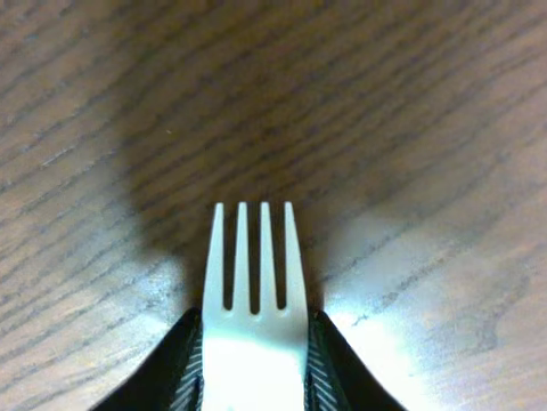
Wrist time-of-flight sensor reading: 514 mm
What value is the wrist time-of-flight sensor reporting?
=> 514 mm
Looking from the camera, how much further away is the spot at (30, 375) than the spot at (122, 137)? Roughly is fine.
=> approximately 1in
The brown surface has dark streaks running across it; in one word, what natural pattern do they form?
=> Woodgrain
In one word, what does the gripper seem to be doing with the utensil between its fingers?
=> Grasping
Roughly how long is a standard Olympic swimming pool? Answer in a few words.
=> 50 metres
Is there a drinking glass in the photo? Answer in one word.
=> No
